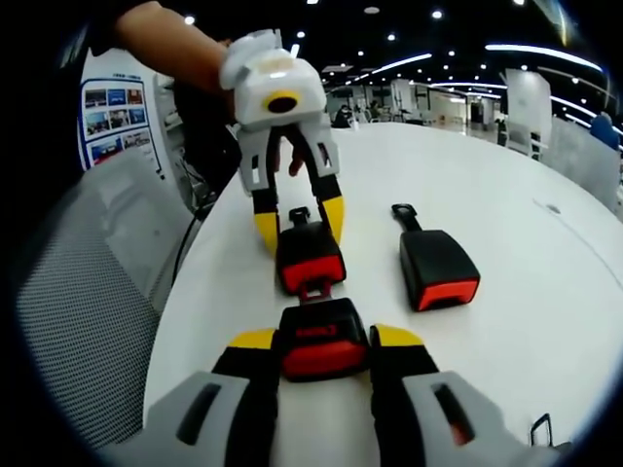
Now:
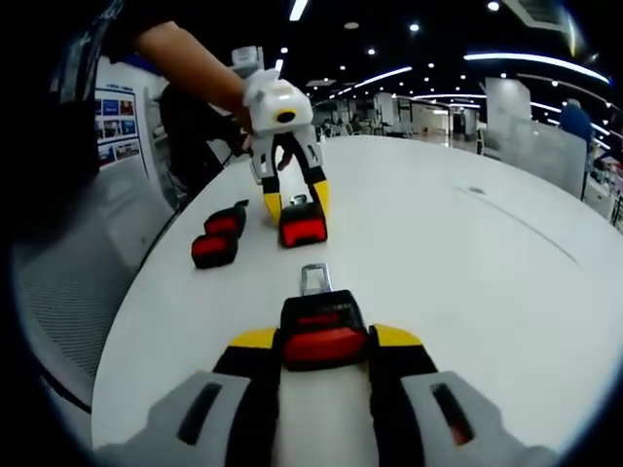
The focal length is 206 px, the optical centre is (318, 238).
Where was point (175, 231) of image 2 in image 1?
[202, 251]
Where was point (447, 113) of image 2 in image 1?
[464, 101]
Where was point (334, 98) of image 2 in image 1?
[350, 84]
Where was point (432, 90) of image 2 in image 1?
[451, 79]
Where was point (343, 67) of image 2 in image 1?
[361, 53]
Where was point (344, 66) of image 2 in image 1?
[362, 52]
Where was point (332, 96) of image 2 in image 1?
[348, 82]
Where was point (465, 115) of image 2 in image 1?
[483, 104]
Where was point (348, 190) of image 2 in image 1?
[438, 198]
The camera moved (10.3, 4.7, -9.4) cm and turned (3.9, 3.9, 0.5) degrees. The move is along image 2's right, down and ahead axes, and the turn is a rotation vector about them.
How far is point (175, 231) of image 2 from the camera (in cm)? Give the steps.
Same point in image 1: (202, 251)
Lens distortion: too large to triangulate
Estimated depth ≈ 32.0 cm
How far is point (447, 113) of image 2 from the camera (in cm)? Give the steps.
Same point in image 1: (464, 101)
Lens distortion: too large to triangulate
Estimated depth ≈ 432.2 cm
